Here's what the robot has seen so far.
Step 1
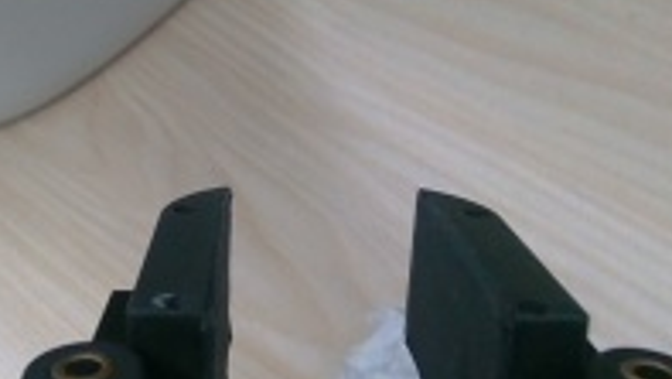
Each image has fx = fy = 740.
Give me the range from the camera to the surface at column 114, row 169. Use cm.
23.8 cm
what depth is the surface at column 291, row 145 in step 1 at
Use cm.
24.0 cm
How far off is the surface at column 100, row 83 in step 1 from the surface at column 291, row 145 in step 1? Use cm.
7.4 cm
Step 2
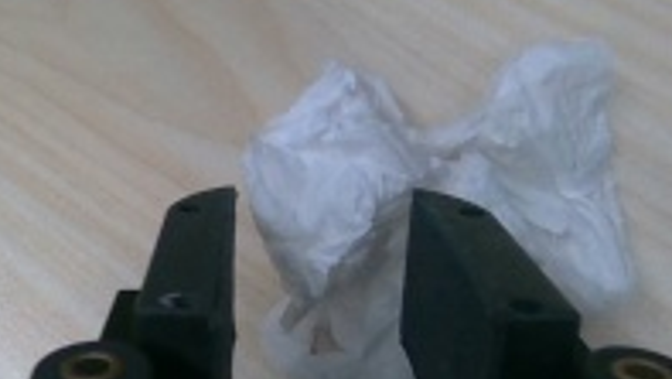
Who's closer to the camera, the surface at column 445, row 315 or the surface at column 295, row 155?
the surface at column 445, row 315
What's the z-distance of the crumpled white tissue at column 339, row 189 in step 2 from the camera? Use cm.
10.5 cm
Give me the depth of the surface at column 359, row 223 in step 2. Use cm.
10.3 cm
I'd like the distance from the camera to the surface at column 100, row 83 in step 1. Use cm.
25.5 cm
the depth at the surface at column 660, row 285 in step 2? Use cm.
13.3 cm
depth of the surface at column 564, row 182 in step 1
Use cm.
23.1 cm
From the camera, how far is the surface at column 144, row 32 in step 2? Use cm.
15.8 cm
